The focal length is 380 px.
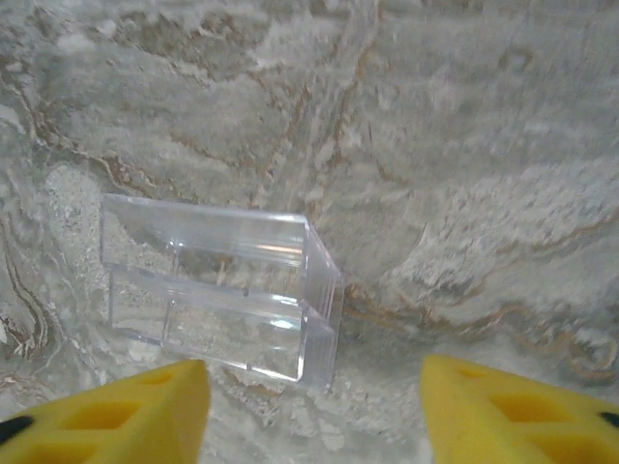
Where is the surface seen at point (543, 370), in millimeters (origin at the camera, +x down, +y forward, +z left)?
(61, 165, -103)

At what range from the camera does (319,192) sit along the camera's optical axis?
206 mm

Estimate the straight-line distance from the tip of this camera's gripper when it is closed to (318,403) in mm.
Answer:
115

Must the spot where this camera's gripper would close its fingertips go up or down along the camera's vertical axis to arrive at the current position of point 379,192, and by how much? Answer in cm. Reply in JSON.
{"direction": "up", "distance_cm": 5.6}

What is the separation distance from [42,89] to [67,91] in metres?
0.03

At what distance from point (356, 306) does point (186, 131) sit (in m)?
0.15

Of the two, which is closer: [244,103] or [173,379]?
[173,379]

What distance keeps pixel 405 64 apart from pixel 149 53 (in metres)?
0.17

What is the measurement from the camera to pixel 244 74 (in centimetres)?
22.8

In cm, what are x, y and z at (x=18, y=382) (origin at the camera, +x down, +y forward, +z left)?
(10.5, 26.3, 20.5)

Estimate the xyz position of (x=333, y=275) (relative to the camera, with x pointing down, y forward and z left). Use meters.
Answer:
(0.020, 0.179, -0.011)

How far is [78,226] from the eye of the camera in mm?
258

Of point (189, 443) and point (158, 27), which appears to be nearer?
point (189, 443)

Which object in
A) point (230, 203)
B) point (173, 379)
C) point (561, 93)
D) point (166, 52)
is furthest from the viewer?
point (166, 52)

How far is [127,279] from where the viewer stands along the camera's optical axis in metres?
0.24

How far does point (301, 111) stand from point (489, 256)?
0.412ft

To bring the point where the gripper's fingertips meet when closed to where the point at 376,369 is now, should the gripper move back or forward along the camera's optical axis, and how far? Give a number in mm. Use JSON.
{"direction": "forward", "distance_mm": 94}

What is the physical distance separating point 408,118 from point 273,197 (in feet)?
0.28

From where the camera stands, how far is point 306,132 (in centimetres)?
21.2

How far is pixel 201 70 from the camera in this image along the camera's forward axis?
23.8 centimetres

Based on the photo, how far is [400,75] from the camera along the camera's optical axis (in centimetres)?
19.8

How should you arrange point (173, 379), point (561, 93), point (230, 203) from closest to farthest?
point (173, 379) → point (561, 93) → point (230, 203)

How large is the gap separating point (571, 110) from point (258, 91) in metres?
0.16

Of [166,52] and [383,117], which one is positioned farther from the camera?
[166,52]

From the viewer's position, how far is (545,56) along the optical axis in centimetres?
17.7

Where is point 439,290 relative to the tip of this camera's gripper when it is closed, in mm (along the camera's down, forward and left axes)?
(-7, 88, -61)

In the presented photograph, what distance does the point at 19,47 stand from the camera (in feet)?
0.97
